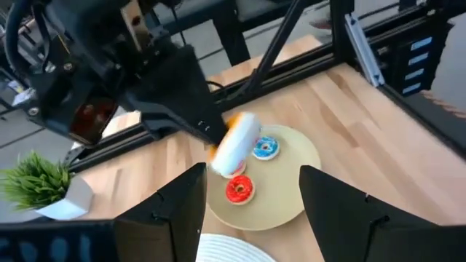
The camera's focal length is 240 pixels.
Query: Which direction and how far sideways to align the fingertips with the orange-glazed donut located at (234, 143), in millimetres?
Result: 10 millimeters to the left
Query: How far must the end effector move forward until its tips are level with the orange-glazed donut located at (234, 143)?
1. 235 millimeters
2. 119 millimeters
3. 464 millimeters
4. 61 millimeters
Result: 4. 61 millimeters
